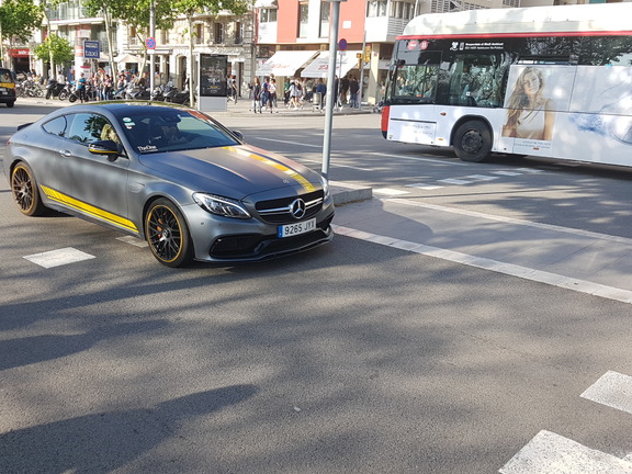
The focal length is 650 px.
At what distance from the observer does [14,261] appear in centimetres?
637

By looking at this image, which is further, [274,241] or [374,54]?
[374,54]

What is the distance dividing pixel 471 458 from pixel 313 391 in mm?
1053

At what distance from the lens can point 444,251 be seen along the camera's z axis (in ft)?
24.1

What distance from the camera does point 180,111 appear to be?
24.4ft

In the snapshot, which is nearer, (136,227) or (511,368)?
(511,368)

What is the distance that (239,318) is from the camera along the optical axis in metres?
5.13

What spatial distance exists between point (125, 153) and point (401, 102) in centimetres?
1121

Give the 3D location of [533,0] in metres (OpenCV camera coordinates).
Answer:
(17.10, -18.57, 51.61)

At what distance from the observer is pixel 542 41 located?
46.6 feet

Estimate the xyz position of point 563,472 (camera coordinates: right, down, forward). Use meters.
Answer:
(1.23, 1.17, 3.26)

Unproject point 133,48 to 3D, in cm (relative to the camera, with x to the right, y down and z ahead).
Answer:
(-1655, -1704, 5883)

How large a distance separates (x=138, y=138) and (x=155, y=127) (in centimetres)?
31

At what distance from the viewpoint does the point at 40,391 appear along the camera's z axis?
3859 mm

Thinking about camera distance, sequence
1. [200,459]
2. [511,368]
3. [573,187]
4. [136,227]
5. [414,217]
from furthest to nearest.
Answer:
1. [573,187]
2. [414,217]
3. [136,227]
4. [511,368]
5. [200,459]

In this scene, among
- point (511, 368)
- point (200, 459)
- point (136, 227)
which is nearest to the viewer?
point (200, 459)

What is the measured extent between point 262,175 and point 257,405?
9.98 ft

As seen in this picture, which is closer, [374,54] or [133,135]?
[133,135]

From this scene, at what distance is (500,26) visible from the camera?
1482cm

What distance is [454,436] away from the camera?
3.55m

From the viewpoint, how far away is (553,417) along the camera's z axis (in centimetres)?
382

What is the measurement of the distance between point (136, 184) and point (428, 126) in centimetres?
1113

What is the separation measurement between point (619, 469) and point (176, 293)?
12.0 feet
